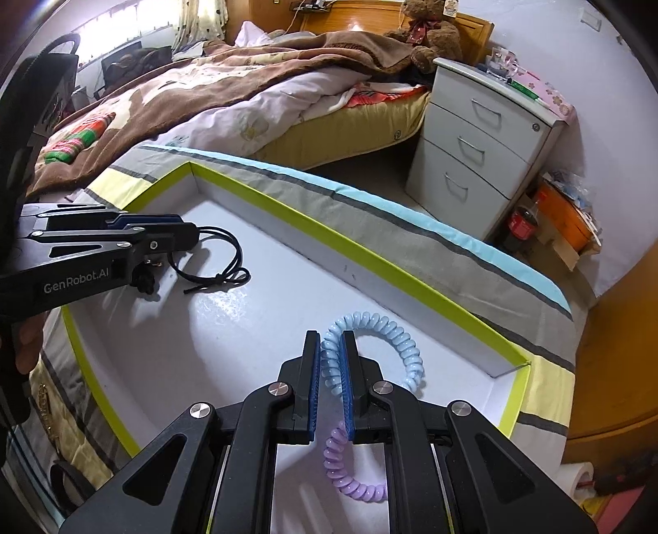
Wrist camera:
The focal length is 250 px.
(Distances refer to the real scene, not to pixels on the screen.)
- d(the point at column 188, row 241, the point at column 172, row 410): 10cm
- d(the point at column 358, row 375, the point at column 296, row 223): 9cm
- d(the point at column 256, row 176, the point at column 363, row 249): 14cm
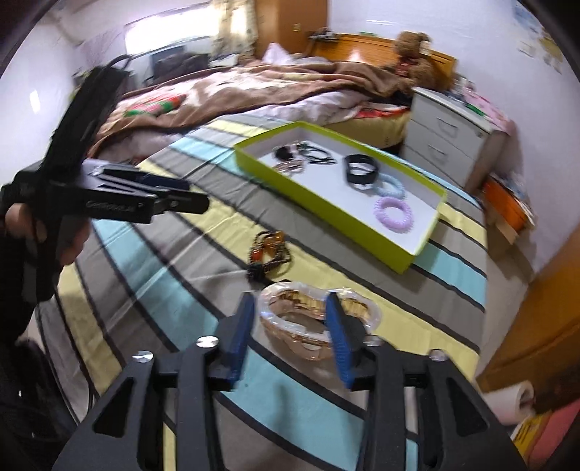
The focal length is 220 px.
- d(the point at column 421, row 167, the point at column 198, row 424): 114cm
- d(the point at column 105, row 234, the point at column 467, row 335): 45cm
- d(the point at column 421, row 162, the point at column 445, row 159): 14cm
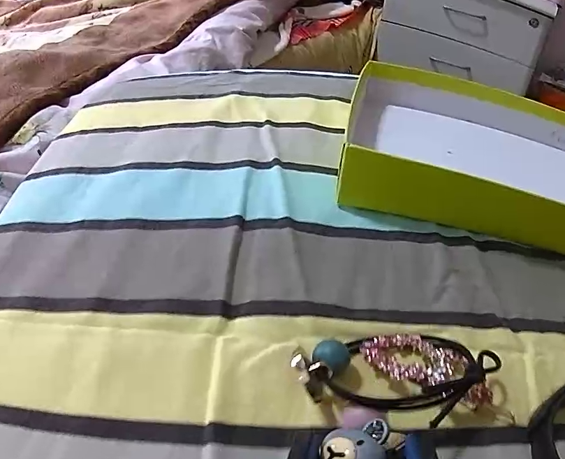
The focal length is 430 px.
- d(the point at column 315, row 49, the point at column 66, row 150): 73cm
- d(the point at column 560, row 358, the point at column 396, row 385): 8cm
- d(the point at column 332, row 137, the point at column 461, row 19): 82cm
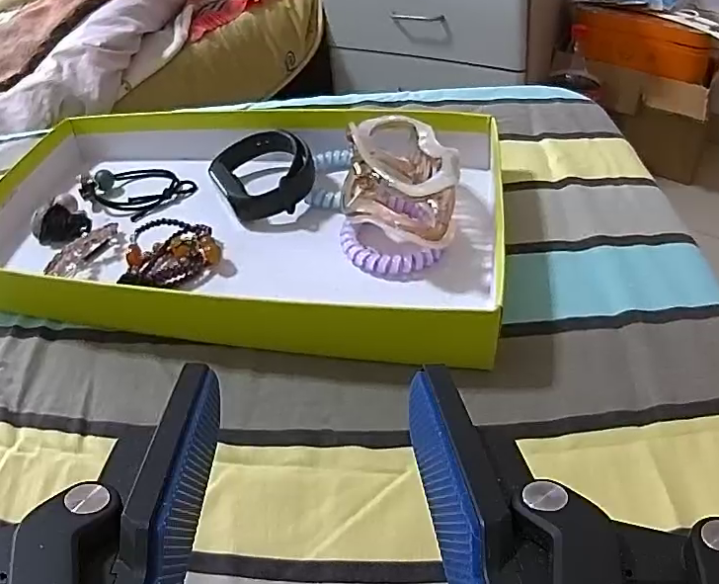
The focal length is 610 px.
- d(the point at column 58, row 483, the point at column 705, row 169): 137cm
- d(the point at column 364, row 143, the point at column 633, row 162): 18cm
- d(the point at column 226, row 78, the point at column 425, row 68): 36cm
